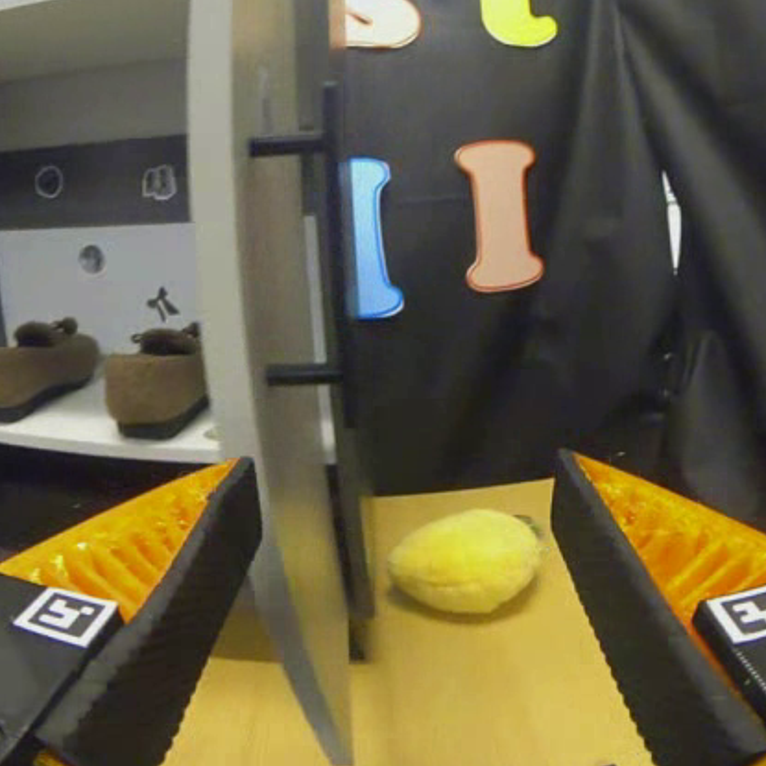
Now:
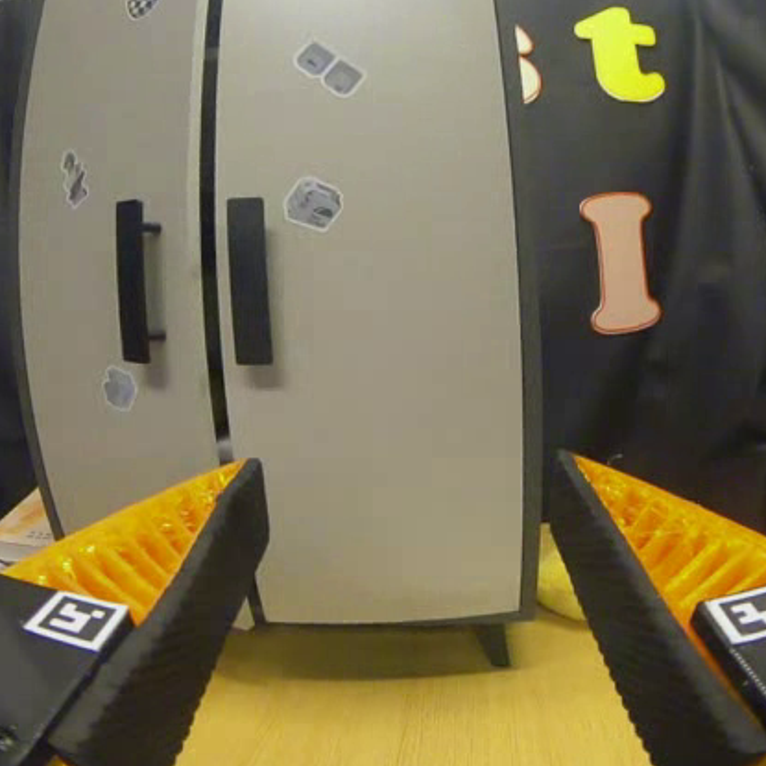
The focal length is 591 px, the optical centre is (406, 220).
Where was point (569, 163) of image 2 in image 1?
[449, 108]
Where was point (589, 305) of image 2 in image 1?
[464, 261]
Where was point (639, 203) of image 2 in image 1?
[522, 153]
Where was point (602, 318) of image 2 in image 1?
[478, 275]
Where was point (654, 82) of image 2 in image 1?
[545, 26]
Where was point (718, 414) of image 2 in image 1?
[607, 377]
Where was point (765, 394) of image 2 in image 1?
[656, 359]
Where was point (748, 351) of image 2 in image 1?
[639, 313]
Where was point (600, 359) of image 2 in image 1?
[477, 318]
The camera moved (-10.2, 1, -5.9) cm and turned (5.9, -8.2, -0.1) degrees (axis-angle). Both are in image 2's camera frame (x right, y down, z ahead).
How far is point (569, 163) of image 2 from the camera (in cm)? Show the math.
In image 1: (449, 108)
Lens distortion: too large to triangulate
Depth by eye ≈ 122.4 cm
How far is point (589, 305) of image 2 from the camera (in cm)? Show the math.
In image 1: (464, 261)
Lens distortion: too large to triangulate
Depth by eye ≈ 116.8 cm
